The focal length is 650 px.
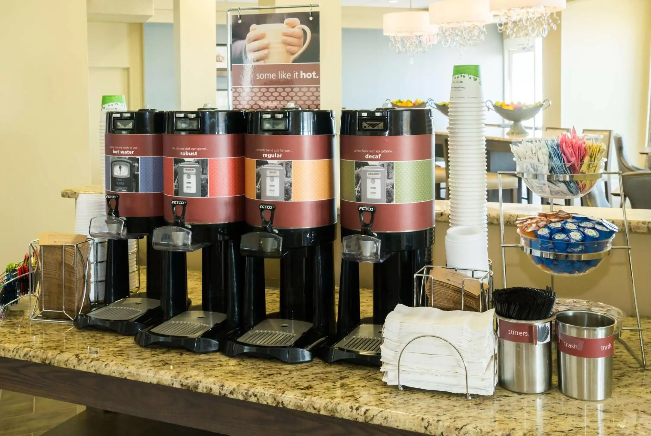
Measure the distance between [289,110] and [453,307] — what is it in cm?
51

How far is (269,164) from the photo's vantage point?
1353 mm

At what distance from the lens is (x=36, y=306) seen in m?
1.71

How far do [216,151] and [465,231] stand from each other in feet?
1.81

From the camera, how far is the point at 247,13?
5.85ft

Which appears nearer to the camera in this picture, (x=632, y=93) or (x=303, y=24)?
(x=303, y=24)

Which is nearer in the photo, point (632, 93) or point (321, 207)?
point (321, 207)

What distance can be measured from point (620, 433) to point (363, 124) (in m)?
0.71

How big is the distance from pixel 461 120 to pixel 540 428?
0.63 m

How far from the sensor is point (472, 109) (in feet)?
4.43

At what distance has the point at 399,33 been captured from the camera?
7.17m

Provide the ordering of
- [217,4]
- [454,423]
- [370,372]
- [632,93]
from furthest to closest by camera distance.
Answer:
[217,4], [632,93], [370,372], [454,423]

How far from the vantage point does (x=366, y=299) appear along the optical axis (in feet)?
5.98

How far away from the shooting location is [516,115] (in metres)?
5.95

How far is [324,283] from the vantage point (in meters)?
1.43

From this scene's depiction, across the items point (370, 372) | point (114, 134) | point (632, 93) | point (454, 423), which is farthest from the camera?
point (632, 93)

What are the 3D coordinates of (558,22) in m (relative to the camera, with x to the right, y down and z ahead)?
(2.99, -2.51, 8.39)

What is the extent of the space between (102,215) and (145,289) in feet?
1.47

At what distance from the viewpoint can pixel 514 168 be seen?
6.20m

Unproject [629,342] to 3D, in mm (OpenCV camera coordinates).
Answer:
(664, 272, 1432)

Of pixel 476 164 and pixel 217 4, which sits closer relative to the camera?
pixel 476 164

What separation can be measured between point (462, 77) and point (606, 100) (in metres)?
8.11

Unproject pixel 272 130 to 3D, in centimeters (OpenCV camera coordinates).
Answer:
(-11, -18, 135)
